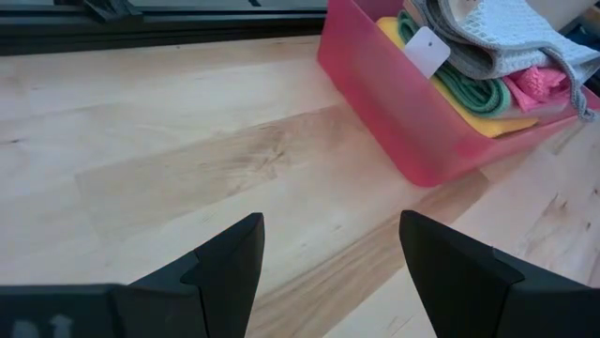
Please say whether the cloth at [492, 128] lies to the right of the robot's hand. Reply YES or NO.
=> YES
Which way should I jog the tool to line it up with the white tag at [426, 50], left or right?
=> right
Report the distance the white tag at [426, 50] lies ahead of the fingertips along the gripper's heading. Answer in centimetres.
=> 14.5 centimetres
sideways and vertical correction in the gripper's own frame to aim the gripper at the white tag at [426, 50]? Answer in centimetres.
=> right: 8.1 centimetres, up: 6.4 centimetres
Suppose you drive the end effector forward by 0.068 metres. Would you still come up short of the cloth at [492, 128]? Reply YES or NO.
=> YES
